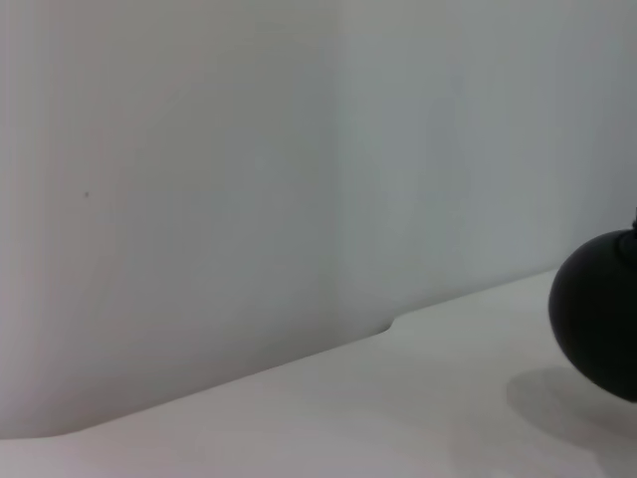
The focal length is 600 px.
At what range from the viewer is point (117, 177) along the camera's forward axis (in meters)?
0.44

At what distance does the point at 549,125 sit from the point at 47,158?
24.89 inches

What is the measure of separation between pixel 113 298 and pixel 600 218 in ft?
2.52

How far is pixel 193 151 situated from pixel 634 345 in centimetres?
33.0

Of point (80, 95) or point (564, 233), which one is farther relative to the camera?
point (564, 233)

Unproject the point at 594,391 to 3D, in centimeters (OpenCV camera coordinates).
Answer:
(22.0, 11.7, 47.8)

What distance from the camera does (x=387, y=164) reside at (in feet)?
2.03

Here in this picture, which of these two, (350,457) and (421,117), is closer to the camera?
(350,457)

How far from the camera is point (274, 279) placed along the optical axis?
1.804ft

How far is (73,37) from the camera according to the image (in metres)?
0.40

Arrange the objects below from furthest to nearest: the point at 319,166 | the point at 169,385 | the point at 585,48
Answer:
the point at 585,48, the point at 319,166, the point at 169,385

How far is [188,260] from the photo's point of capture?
0.49 m

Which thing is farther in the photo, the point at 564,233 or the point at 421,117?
the point at 564,233

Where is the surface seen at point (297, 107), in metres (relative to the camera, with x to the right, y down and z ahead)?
(-0.013, -0.118, 0.530)

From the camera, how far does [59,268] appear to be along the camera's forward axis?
1.394 ft

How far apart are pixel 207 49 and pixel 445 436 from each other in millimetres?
329

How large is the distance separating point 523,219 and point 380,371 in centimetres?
38.9

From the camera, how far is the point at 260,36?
49.2 cm

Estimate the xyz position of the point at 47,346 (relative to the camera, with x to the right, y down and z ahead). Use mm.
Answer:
(-186, 73, 430)

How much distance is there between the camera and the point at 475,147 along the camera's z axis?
0.71 meters

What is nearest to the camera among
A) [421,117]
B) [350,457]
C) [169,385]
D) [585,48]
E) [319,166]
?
[350,457]

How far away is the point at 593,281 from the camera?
38.2cm

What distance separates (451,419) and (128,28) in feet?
1.16
